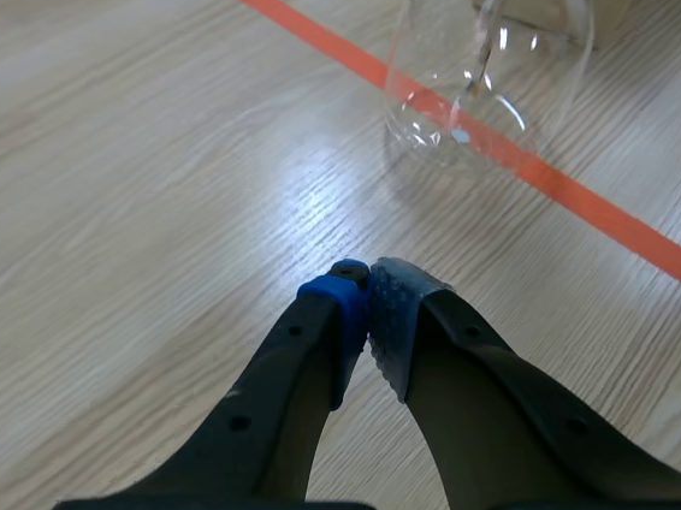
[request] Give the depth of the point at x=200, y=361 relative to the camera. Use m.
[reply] 0.207 m.
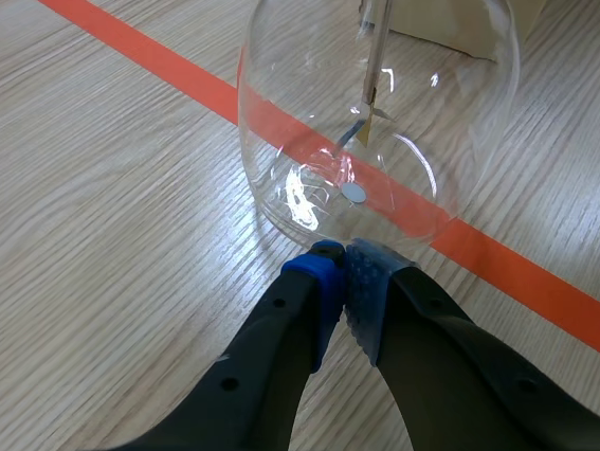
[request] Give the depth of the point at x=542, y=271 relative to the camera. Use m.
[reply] 0.166 m.
